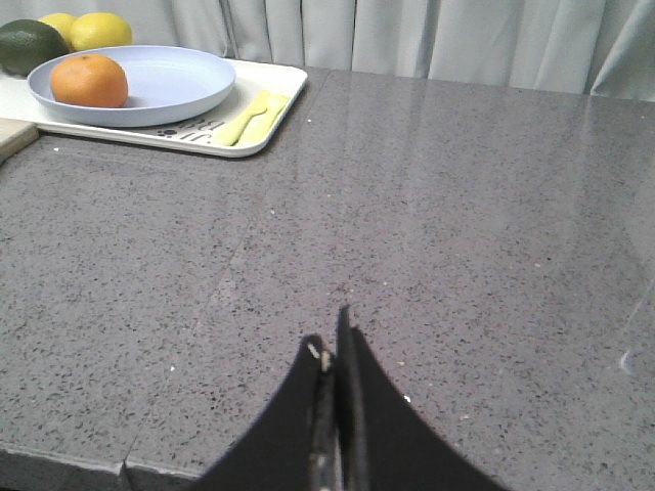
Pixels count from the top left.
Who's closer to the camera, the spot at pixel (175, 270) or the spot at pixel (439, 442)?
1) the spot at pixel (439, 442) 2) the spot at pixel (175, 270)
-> 1
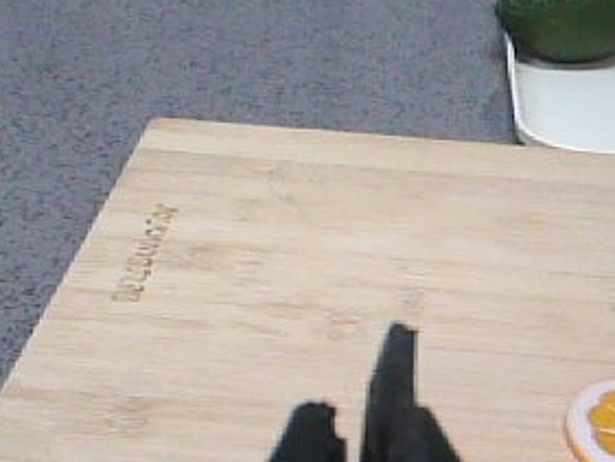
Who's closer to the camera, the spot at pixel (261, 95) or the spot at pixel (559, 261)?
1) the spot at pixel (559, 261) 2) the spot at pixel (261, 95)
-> 1
